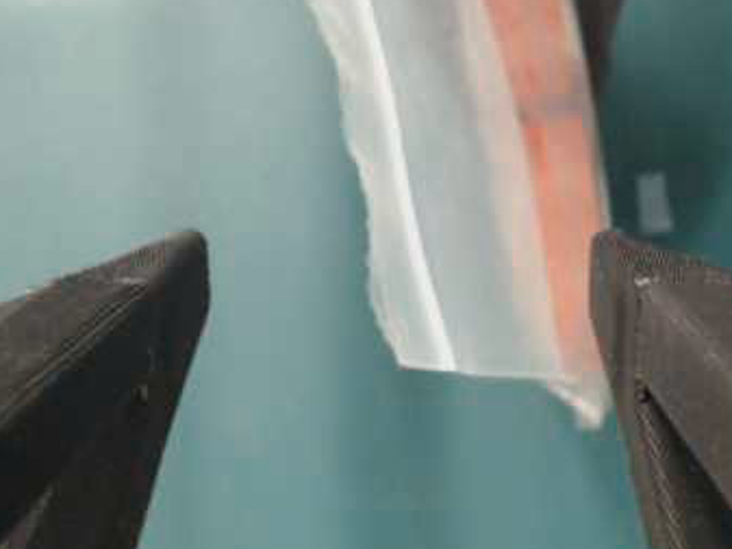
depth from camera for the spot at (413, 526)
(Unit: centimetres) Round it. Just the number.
41
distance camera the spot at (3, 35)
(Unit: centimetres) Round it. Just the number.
45
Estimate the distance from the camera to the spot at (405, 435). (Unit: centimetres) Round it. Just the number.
41
